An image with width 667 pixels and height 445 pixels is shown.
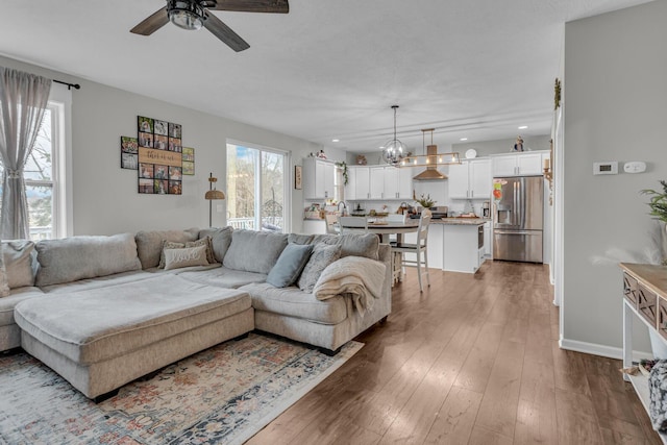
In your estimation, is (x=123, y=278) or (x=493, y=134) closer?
(x=123, y=278)

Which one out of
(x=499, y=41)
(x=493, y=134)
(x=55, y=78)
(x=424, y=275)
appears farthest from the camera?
(x=493, y=134)

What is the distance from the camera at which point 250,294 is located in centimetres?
298

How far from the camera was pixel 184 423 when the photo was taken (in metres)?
1.81

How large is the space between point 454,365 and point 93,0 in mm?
3587

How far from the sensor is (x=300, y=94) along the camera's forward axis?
14.0ft

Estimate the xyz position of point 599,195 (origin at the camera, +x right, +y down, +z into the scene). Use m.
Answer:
(2.01, -0.20, 2.55)

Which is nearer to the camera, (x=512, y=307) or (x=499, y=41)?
(x=499, y=41)

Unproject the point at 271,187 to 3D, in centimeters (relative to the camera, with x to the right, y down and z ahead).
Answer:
(-119, -68, 648)

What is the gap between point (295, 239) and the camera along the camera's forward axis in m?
3.58

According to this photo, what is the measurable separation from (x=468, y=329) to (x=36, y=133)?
461 cm

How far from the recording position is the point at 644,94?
242cm

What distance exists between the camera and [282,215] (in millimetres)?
6730

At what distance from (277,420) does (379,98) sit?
383 cm

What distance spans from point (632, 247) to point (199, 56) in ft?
12.9

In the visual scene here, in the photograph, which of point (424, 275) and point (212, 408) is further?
point (424, 275)

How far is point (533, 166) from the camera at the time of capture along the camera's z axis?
21.8ft

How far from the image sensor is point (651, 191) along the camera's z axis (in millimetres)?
2320

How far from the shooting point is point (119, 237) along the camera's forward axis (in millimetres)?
3668

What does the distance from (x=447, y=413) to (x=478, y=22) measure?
2.74 meters

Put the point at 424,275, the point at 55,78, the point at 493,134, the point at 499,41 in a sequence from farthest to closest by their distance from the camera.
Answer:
the point at 493,134
the point at 424,275
the point at 55,78
the point at 499,41

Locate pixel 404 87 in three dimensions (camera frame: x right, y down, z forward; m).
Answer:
(0.84, -1.60, 3.98)

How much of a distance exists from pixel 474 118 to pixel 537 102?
0.96 m
